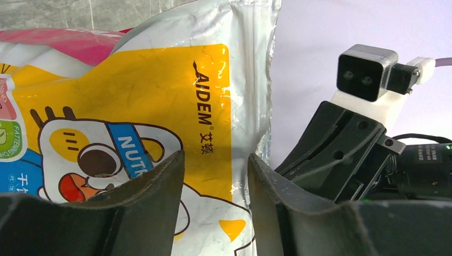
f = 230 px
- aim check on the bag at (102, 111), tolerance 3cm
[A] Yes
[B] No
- B
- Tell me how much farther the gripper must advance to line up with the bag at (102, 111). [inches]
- 0.3in.
